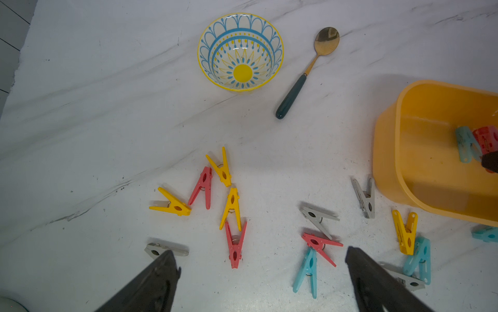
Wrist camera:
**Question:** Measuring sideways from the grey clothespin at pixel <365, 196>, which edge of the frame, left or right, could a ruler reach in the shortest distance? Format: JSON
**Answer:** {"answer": "right"}

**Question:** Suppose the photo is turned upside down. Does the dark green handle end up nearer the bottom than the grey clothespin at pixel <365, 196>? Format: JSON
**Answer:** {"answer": "yes"}

